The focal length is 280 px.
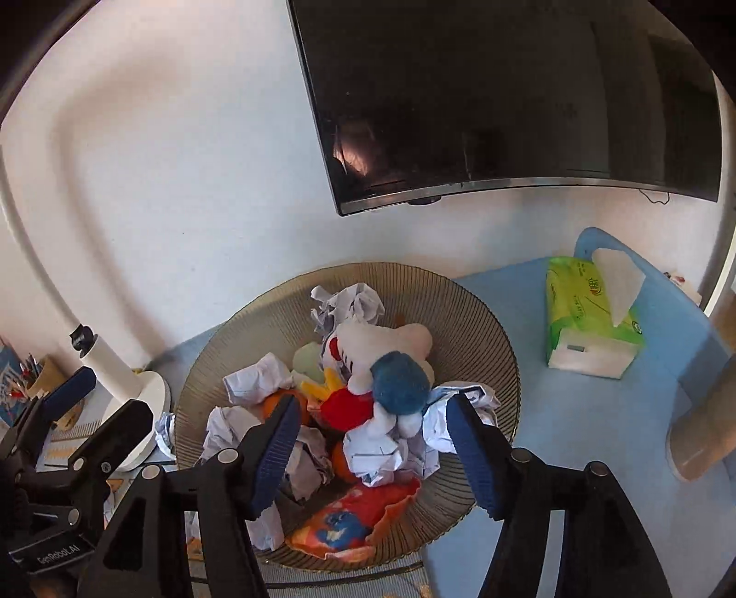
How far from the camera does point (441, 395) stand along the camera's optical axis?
0.16 metres

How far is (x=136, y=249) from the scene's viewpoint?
23.6 cm

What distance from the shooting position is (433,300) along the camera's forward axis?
0.25 metres

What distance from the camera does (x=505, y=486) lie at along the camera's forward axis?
62 millimetres

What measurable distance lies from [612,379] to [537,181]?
0.21 meters

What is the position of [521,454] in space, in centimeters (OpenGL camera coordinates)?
(4.5, -3.9, -7.1)

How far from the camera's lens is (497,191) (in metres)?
0.29

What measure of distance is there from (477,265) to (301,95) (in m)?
0.29

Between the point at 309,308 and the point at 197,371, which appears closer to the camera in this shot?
the point at 197,371

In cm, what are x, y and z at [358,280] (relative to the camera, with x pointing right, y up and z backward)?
(-1.4, 4.6, -28.5)

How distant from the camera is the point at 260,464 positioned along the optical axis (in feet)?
0.23

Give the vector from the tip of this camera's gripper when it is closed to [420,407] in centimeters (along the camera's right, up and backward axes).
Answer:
(2.8, -1.2, -3.2)

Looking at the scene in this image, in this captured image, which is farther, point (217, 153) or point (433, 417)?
point (217, 153)

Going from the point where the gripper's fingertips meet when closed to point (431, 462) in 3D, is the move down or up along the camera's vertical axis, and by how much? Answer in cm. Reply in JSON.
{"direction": "down", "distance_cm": 4.9}

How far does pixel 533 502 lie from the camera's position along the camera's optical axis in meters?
0.05

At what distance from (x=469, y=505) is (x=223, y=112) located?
0.35 m

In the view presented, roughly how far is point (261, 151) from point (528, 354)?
1.087 feet

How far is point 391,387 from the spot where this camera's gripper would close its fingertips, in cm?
3.0

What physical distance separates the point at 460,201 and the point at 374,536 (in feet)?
1.06

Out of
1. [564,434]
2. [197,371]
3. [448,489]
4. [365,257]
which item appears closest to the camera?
[448,489]

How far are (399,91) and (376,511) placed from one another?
247 mm

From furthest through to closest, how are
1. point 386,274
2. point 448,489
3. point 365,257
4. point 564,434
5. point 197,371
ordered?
point 365,257
point 386,274
point 197,371
point 564,434
point 448,489

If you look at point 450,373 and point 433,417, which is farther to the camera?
point 450,373

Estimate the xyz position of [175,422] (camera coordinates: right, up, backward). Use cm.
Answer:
(-15.9, -7.8, -18.1)

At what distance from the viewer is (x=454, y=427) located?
10.2 cm

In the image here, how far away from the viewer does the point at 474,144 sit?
160mm

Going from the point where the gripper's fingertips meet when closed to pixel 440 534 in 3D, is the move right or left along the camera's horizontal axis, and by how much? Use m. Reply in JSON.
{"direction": "right", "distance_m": 0.032}
